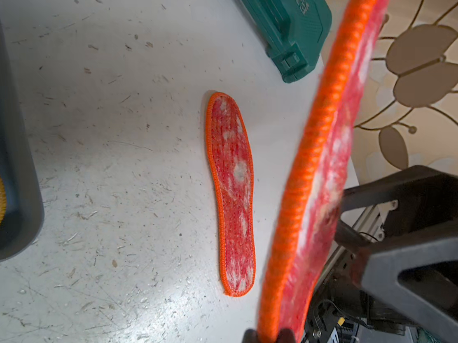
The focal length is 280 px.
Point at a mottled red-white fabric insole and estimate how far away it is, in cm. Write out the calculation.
Location: (230, 158)
Endpoints: (223, 93), (244, 294)
Size in the image = √((244 − 223)² + (294 − 93)²) = 202 px
Actual size ≈ 24.2 cm
Depth = focal length × actual size / size in the image = 280 × 24.2 / 202 = 33.5 cm
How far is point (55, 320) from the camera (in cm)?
21.1
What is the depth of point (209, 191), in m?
0.335
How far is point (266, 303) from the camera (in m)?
0.082
